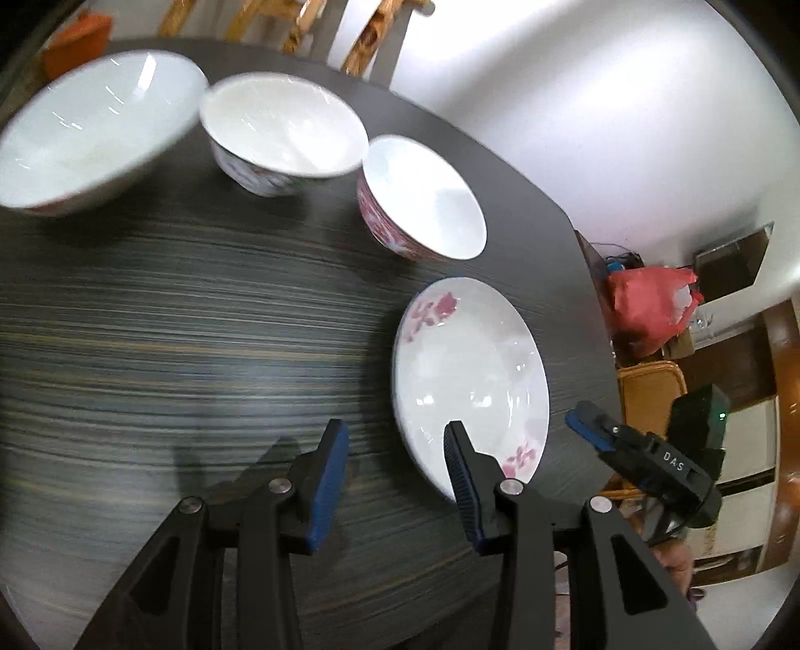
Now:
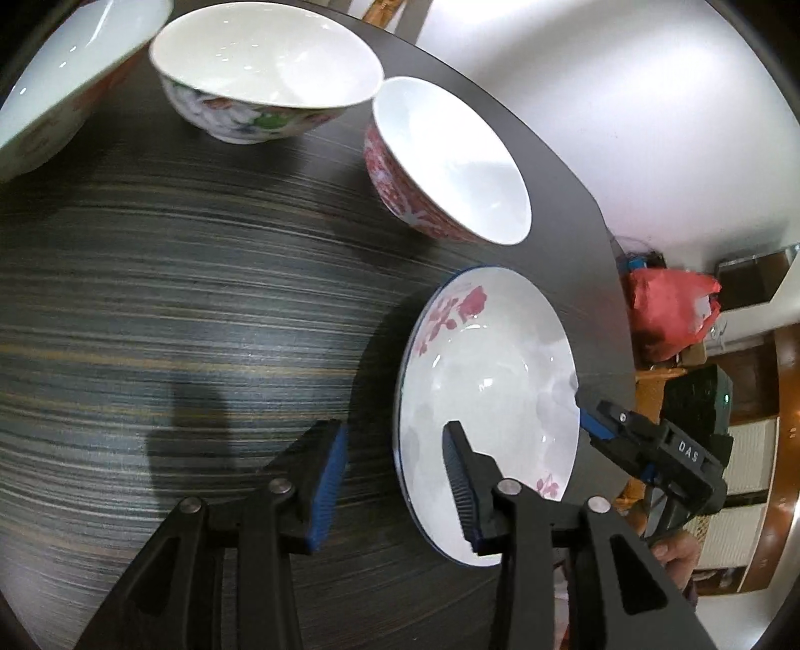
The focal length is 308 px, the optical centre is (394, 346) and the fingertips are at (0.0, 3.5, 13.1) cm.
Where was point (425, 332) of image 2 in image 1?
[409, 328]
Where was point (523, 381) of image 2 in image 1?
[493, 365]
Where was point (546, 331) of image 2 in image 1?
[509, 325]
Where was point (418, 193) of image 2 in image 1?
[398, 229]
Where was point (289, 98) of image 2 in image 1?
[301, 161]
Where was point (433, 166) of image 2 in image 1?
[410, 204]
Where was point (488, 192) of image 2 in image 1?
[453, 220]
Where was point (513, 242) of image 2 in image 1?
[470, 257]
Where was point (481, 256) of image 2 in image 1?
[449, 270]
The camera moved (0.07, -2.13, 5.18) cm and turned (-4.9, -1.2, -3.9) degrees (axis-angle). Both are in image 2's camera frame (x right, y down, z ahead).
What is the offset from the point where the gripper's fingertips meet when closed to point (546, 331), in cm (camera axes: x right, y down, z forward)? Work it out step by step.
Match in image 1: (509, 325)
Lens distortion: too large to triangulate
Estimated depth ≈ 19.5 cm
Right of the camera ≈ 10.5 cm
Down from the camera ≈ -1.0 cm
From the fingertips = (right, down, depth) − fingertips = (10.5, -1.0, 19.5) − (0.0, 3.5, 13.1) = (10.5, -4.5, 6.4) cm
If I closed now, would that point be between the fingertips? no
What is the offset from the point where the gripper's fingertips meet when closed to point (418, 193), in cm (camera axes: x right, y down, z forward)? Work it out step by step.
Match in image 1: (398, 229)
Lens distortion: small
Corrected for the turn = (398, 229) rotated by (4.9, 1.2, 3.9) degrees = (414, 198)
Parallax in y = 198 − 193 = 5 px, too small to triangulate
Estimated depth ≈ 11.2 cm
Right of the camera ≈ 1.0 cm
Down from the camera ≈ -6.1 cm
From the fingertips = (right, down, depth) − fingertips = (1.0, -6.1, 11.2) − (0.0, 3.5, 13.1) = (1.0, -9.6, -1.9) cm
If I closed now, would that point be between the fingertips? no
